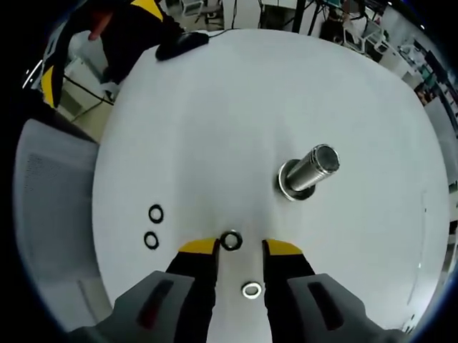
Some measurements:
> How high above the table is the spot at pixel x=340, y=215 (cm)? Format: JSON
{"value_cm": 0.0}
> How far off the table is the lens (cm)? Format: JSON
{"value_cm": 13.4}
